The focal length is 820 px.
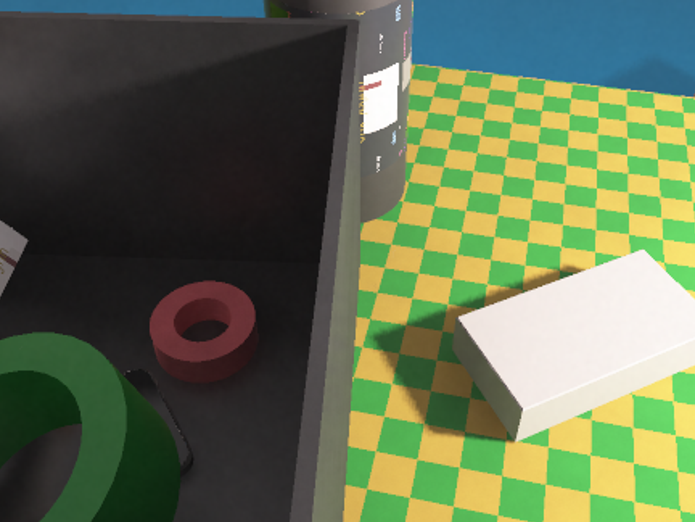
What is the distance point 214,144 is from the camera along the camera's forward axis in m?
0.455

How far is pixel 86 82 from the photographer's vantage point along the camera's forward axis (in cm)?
43.1

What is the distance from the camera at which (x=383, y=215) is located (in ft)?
1.814

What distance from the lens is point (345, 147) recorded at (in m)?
0.329

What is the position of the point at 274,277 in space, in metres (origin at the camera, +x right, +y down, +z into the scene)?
(-0.045, 0.010, 0.509)

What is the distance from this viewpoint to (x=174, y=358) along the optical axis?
443mm

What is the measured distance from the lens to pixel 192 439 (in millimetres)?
430

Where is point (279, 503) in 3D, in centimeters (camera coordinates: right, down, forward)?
(-3.3, 11.7, 40.4)

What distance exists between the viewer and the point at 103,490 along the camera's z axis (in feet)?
0.949

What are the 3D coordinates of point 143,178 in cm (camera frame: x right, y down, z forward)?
(-11.8, -4.8, 47.6)

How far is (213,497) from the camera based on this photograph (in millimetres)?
407

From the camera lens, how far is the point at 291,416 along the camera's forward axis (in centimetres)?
43.9

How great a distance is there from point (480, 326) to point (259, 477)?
0.140m
